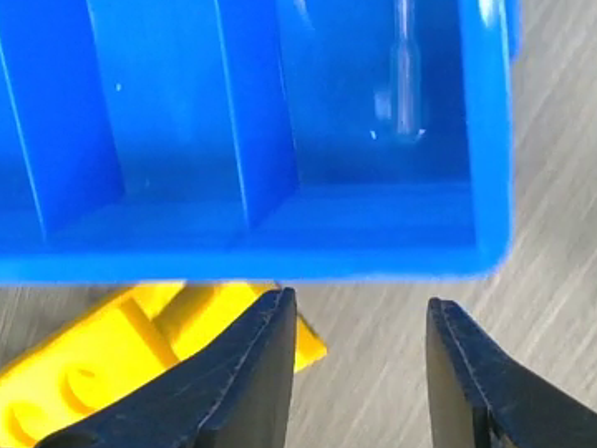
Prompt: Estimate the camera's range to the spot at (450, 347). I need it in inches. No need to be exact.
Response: 4 inches from the camera.

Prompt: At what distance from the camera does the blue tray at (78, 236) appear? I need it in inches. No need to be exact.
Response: Around 11 inches.

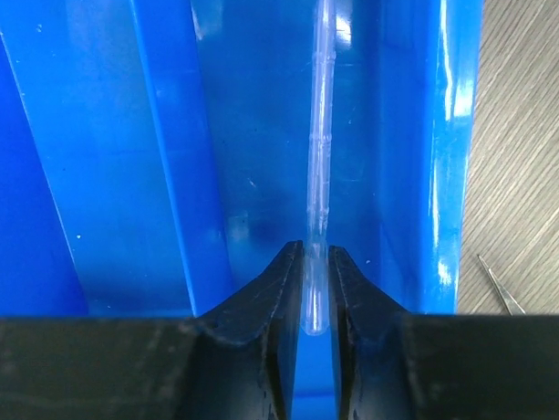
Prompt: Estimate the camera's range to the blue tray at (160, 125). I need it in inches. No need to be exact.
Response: 5 inches from the camera.

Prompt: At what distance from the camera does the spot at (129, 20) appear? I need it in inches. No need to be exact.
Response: Around 7 inches.

